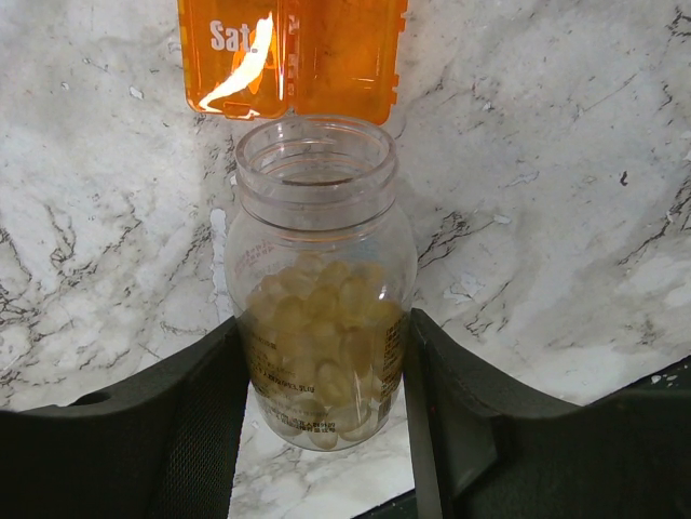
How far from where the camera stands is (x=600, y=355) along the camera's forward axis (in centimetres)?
18.0

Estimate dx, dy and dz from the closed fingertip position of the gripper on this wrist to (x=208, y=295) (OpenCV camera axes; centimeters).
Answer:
(-5.1, -0.6, 2.4)

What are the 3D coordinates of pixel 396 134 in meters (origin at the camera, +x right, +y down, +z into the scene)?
(0.016, -0.044, 0.141)

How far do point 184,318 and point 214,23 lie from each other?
11.6 centimetres

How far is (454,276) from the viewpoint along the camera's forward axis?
0.165m

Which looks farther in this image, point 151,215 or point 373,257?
point 151,215

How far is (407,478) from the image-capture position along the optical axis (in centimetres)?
22.2

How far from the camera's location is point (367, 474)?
22.1 centimetres

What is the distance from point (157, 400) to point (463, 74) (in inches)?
4.85

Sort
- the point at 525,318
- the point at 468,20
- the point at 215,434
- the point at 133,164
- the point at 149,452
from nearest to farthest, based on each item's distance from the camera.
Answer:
1. the point at 149,452
2. the point at 215,434
3. the point at 468,20
4. the point at 133,164
5. the point at 525,318

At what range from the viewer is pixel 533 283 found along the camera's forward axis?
165mm

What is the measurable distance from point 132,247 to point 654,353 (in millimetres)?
220

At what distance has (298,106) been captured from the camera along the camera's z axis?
119 mm

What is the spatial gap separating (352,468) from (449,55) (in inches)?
7.67

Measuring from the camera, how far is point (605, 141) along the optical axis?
0.139 meters

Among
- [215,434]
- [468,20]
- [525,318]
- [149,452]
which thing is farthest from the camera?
[525,318]

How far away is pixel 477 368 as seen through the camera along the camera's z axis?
0.300 ft

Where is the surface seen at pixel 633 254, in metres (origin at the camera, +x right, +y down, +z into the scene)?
(0.107, -0.004, 0.158)

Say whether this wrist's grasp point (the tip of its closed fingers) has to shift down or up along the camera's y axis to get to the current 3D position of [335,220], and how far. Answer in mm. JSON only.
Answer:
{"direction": "up", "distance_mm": 29}

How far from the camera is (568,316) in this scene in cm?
17.2

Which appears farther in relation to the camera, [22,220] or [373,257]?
[22,220]

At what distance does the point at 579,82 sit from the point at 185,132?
12.9cm

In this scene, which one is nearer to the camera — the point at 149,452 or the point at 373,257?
the point at 149,452

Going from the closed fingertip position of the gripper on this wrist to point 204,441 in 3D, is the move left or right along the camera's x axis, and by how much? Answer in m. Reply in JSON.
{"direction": "left", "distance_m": 0.024}

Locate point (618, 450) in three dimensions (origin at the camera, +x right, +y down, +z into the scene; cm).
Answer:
(2.3, 1.6, 3.7)

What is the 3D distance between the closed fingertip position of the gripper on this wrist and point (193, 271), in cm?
6.0

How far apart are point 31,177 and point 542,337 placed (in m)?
0.208
